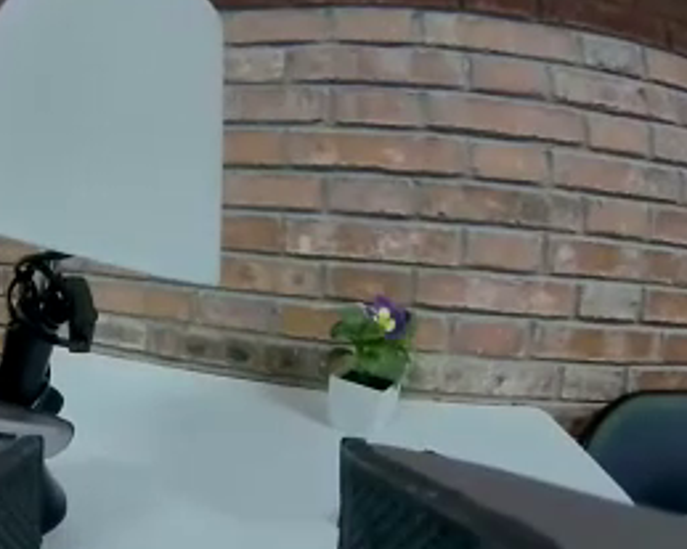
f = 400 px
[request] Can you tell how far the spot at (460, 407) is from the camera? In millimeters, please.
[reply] Approx. 575 millimeters
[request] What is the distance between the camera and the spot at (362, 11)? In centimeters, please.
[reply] Approx. 50.1 centimeters
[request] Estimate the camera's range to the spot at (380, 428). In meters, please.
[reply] Approx. 0.471 meters
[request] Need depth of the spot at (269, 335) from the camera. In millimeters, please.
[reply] Approx. 558 millimeters
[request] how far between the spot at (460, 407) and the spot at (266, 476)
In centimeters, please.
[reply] Approx. 31.3 centimeters
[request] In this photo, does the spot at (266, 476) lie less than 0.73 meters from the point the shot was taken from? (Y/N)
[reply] Y
